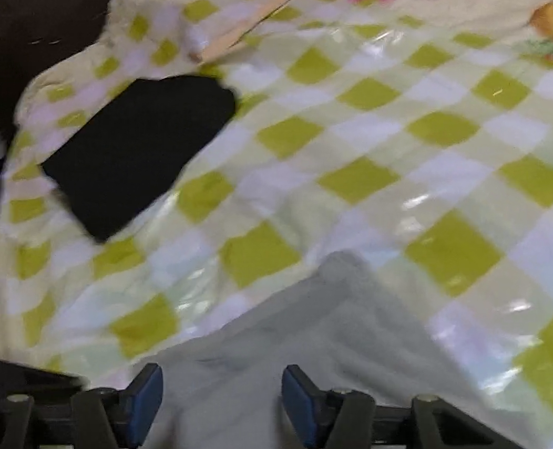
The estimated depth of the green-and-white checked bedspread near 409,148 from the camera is 345 millimetres.
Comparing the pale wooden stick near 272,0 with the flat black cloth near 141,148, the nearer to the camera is the flat black cloth.
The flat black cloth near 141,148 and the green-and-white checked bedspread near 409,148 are 304 millimetres apart.
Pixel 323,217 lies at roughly 317 millimetres from the camera.
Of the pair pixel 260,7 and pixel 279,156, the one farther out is pixel 260,7.
